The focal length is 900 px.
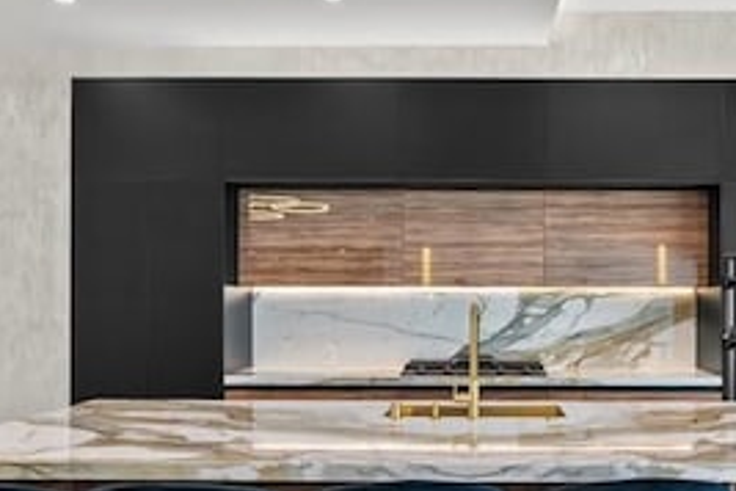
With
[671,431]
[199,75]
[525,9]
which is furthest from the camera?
[199,75]

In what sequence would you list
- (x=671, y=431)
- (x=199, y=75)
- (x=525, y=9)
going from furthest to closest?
(x=199, y=75) > (x=525, y=9) > (x=671, y=431)

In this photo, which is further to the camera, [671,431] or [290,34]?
[290,34]

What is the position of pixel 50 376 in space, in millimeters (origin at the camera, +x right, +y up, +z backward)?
(-2048, -871, -6193)

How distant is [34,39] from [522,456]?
463 centimetres

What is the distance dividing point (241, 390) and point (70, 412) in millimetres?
1942

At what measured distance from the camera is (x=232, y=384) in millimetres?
5202

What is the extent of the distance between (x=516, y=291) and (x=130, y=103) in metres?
2.49

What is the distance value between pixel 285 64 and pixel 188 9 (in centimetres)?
87

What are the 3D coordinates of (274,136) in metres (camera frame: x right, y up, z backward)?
(-0.51, 0.62, -5.30)

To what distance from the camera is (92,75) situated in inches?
242

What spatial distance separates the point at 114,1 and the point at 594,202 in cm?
287

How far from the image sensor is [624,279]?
17.0 ft

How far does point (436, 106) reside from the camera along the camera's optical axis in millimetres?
5182

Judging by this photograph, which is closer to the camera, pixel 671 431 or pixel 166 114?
pixel 671 431

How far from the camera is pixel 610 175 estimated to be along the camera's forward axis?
5.03 metres

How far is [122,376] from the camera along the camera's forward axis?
5383mm

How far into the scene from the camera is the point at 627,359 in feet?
17.7

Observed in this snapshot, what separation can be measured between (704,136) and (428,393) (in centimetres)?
214

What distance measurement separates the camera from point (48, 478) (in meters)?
2.45

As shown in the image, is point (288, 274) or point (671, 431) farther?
point (288, 274)

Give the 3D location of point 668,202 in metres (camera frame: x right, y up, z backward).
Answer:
(1.80, 0.25, -5.22)

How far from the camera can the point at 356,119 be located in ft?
17.2
